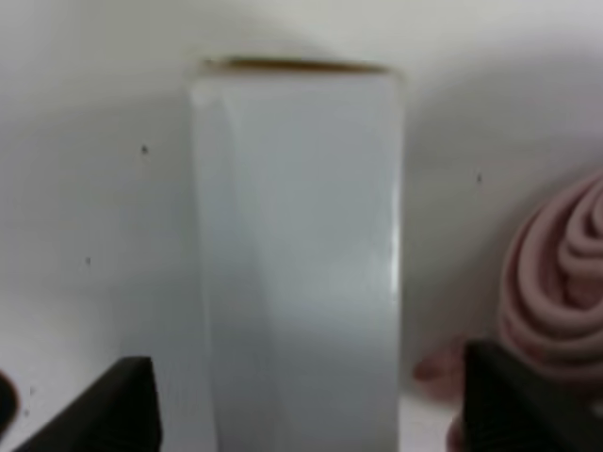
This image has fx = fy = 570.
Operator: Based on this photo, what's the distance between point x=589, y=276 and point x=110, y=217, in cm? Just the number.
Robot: 11.4
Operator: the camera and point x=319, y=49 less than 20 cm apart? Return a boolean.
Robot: True
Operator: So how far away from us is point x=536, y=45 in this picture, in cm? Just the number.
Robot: 14.2
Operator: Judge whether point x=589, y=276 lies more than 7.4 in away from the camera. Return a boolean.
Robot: False
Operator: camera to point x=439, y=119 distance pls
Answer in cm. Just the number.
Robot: 14.6
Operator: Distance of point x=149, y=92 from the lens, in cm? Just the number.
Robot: 14.3
